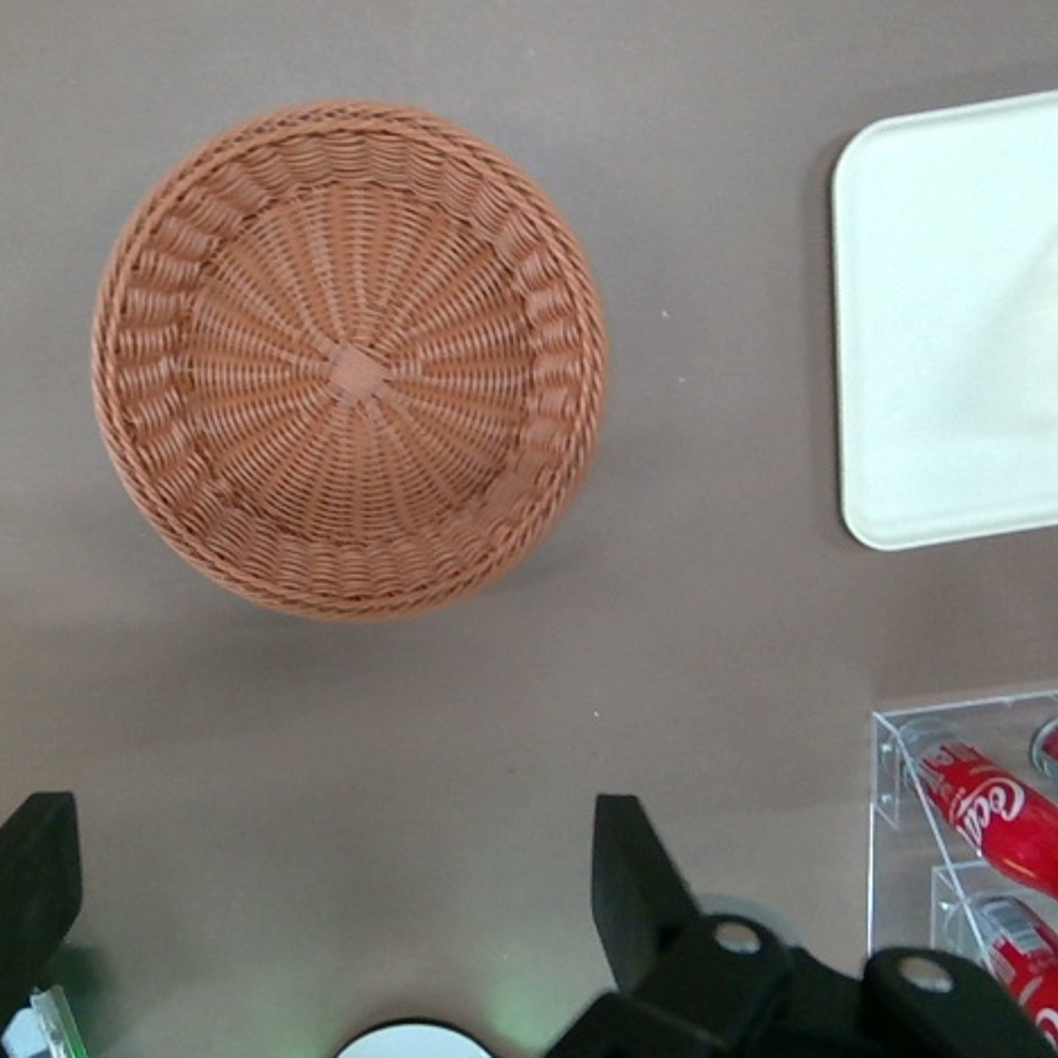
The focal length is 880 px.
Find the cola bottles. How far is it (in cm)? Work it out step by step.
Position in the image: (1004, 812)
Edge pixels: (1006, 877), (1057, 808)
Span in pixels = sqrt((1057 - 1006)^2 + (877 - 808)^2) = 86 px
Real span: about 5.0 cm
Depth = focal length * real span / span in pixels = 880 * 5.0 / 86 = 51.2 cm
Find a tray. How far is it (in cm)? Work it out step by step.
Position in the image: (946, 337)
Edge pixels: (976, 106), (986, 535)
Span in pixels = sqrt((986 - 976)^2 + (535 - 106)^2) = 429 px
Real span: about 26.7 cm
Depth = focal length * real span / span in pixels = 880 * 26.7 / 429 = 54.8 cm
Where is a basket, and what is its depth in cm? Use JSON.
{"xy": [349, 360], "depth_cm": 53.6}
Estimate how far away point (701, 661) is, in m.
0.61
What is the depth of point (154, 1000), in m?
0.68
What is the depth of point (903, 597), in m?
0.60
